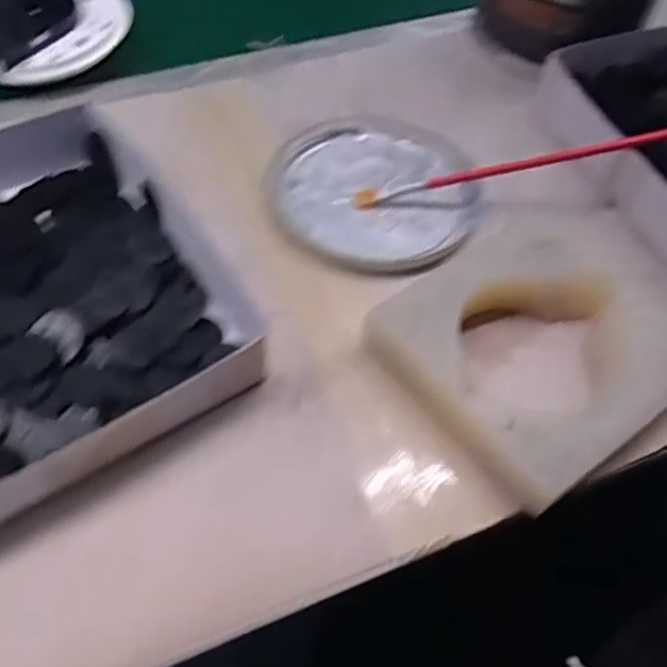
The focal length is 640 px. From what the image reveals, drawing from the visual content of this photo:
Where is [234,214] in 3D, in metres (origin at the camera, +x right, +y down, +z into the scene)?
(-0.058, -0.069, 0.373)

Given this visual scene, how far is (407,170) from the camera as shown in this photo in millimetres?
426

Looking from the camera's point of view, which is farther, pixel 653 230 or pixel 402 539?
pixel 653 230

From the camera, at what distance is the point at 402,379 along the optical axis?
1.065 ft

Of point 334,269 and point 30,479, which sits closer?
point 30,479

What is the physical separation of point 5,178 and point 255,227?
15.7 centimetres

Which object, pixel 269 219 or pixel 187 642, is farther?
pixel 269 219

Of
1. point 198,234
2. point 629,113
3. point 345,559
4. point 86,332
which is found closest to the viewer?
point 345,559

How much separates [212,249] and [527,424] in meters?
0.192

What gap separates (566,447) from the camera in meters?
0.287

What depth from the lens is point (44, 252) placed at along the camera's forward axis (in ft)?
1.154

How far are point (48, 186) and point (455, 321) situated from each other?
0.848 ft

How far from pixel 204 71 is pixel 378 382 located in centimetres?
28.3

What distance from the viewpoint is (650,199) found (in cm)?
38.8

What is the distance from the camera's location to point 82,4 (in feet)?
1.548

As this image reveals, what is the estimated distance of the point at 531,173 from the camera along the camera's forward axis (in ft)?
1.296

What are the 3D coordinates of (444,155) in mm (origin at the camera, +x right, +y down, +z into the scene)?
(73, -118, 433)

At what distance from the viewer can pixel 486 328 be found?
1.166 ft

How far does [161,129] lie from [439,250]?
0.183 meters

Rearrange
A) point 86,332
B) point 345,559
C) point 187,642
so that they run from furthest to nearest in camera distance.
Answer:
point 86,332
point 345,559
point 187,642

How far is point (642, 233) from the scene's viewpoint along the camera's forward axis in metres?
0.398

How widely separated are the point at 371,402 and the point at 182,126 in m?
0.211

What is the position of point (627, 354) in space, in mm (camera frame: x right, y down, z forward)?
(154, 11, 344)
